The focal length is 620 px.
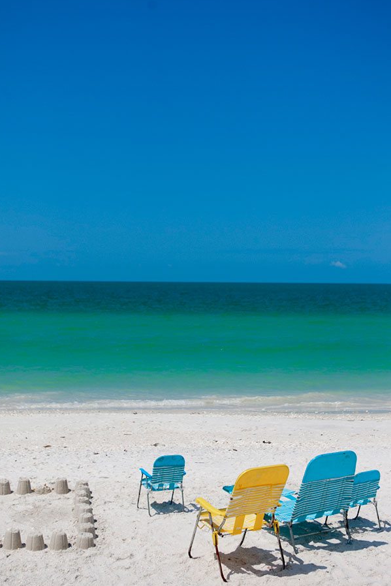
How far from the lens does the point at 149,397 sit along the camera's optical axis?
17.2 metres

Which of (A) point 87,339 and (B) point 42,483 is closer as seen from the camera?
(B) point 42,483

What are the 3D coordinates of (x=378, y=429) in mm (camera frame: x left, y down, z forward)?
(-3829, 2866, 13298)

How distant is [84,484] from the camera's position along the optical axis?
25.3ft

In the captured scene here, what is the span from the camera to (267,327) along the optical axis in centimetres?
4152

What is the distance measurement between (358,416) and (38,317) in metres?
37.2

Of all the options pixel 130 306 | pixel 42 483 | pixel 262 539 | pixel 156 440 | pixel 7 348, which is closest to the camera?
pixel 262 539

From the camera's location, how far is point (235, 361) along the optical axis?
79.9ft

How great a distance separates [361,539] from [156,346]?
23108 millimetres

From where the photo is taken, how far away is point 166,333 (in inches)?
1415

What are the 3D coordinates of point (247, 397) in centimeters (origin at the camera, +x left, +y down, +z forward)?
(-143, 291, 1752)

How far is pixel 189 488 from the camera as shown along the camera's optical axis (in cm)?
821

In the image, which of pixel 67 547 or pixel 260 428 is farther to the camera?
pixel 260 428

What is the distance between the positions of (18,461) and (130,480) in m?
2.06

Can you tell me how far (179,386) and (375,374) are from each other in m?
7.47

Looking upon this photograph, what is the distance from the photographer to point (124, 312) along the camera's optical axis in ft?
178

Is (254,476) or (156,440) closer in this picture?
(254,476)

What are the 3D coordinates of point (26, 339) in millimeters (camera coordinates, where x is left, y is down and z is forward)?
(8974, 2455, 32662)

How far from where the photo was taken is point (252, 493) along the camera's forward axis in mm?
5602

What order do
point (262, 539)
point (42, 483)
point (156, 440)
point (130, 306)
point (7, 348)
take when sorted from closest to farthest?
point (262, 539), point (42, 483), point (156, 440), point (7, 348), point (130, 306)

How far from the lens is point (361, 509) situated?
7467 mm

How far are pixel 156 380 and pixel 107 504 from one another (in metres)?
12.6

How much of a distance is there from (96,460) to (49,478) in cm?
123
